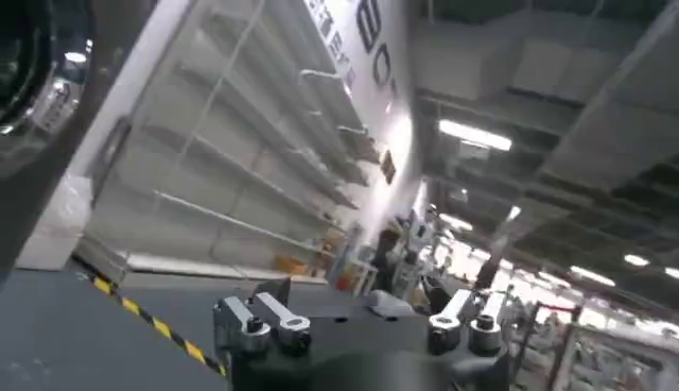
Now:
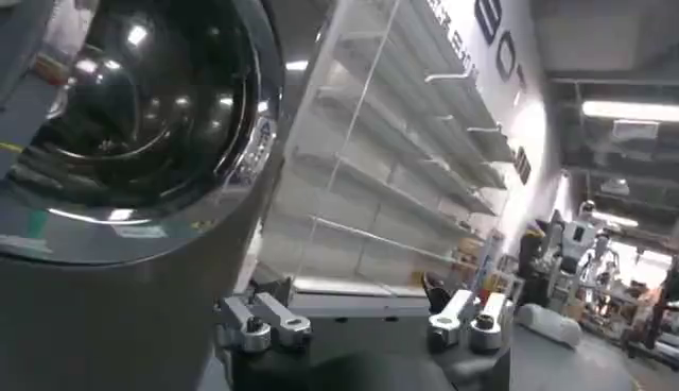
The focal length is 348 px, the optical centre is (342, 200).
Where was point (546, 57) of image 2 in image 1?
[417, 76]
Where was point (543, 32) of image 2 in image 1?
[415, 52]
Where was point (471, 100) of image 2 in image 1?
[340, 100]
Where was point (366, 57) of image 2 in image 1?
[234, 37]
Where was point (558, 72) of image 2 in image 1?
[425, 91]
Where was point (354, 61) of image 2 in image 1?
[223, 38]
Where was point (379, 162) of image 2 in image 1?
[243, 145]
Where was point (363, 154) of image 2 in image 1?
[226, 135]
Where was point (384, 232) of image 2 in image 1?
[244, 215]
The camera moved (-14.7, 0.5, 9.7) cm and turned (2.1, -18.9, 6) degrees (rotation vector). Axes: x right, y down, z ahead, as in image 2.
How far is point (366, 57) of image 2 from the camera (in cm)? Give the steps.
Same point in image 1: (234, 37)
Lens distortion: small
Without the rotation = (234, 37) rotated by (-2.1, 18.9, -6) degrees = (338, 66)
Disparity in x = 338 - 366 = -28 px
Pixels from centre = 338 - 342 = -4 px
Depth = (focal length · move right - pixels from centre · move ahead) / disparity = (348 · (-14.7) - (-4) · 9.7) / (-28) = (-5115.6 - (-38.8)) / (-28) = -5076.8 / (-28) = 181.3 cm
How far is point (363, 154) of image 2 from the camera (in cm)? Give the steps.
Same point in image 1: (226, 135)
Lens distortion: small
Without the rotation = (226, 135) rotated by (-2.1, 18.9, -6) degrees = (340, 157)
Disparity in x = 340 - 363 = -23 px
Pixels from centre = 340 - 342 = -2 px
Depth = (focal length · move right - pixels from centre · move ahead) / disparity = (348 · (-14.7) - (-2) · 9.7) / (-23) = (-5115.6 - (-19.4)) / (-23) = -5096.2 / (-23) = 221.6 cm
